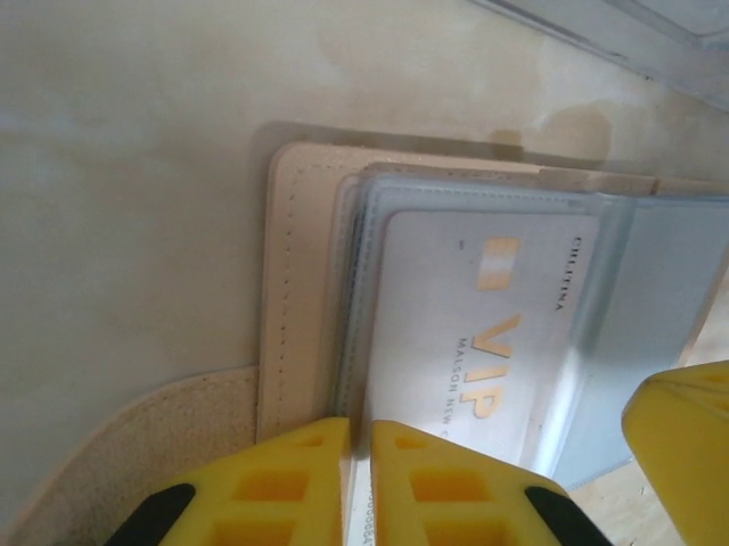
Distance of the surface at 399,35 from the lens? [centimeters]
7.7 centimeters.
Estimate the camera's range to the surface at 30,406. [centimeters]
6.9 centimeters.
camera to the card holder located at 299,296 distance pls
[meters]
0.084 meters.
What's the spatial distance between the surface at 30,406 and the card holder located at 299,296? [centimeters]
4.6 centimeters.
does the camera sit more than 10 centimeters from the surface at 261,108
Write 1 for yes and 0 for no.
0
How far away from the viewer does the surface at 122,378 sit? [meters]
0.075 meters.
